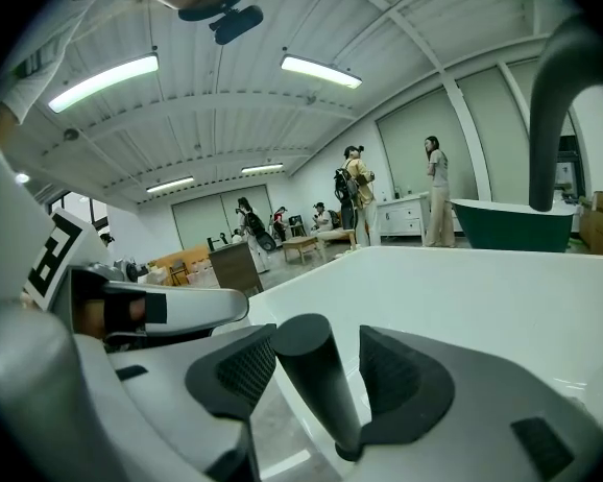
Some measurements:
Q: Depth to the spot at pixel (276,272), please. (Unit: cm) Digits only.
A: 295.6
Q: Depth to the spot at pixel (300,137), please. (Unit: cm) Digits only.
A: 373.4
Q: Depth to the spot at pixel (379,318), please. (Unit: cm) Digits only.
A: 74.8
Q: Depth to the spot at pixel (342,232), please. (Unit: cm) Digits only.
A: 101.0
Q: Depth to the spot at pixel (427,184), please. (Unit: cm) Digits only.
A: 232.1
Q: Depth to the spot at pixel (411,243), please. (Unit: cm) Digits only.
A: 241.1
